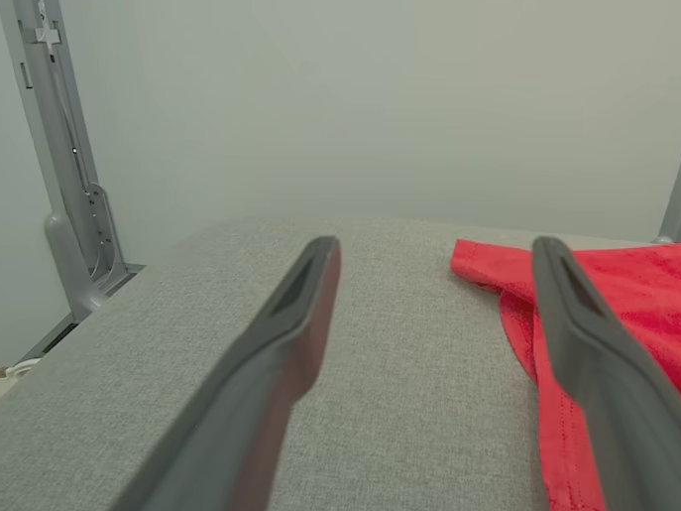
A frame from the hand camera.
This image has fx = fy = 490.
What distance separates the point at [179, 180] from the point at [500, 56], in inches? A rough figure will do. Close to 22 in.
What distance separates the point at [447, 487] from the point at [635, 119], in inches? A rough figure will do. Close to 25 in.
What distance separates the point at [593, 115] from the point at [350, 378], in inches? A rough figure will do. Close to 23 in.
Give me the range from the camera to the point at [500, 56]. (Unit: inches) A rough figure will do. Estimated at 25 in.
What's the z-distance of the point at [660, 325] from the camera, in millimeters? 285 mm from the camera.
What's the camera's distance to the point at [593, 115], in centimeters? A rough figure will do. Estimated at 65 cm.
